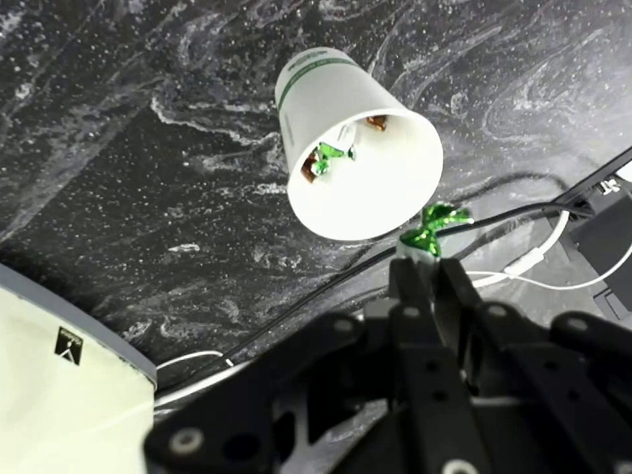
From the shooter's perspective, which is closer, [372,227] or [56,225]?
[372,227]

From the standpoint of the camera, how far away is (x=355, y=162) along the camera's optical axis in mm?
316

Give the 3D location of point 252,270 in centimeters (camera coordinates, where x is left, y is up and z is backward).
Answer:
(5.8, -3.1, -44.9)

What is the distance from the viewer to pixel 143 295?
0.434m

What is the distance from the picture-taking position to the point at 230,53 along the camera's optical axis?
310 millimetres

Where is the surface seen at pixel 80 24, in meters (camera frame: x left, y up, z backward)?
(0.132, 0.120, -0.278)

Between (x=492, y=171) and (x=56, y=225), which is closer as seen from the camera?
(x=56, y=225)

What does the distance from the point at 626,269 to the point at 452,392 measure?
0.592m

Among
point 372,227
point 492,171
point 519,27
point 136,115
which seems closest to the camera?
point 372,227

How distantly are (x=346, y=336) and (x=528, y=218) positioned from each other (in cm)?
46.1

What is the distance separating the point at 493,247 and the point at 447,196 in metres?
0.118

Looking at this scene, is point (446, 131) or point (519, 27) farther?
point (446, 131)

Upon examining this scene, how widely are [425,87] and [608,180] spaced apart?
0.280 m

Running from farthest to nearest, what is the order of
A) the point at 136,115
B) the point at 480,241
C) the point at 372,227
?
the point at 480,241
the point at 136,115
the point at 372,227

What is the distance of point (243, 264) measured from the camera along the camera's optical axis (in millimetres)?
440

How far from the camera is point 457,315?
0.454 ft

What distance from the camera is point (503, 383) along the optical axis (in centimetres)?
10.4

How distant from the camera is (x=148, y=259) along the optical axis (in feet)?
1.335

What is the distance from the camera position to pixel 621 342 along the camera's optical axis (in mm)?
110

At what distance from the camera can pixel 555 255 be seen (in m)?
0.583

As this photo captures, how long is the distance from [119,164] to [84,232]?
6.8 centimetres

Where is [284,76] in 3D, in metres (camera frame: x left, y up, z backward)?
(0.021, 0.105, -0.318)

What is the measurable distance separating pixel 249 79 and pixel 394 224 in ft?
0.451
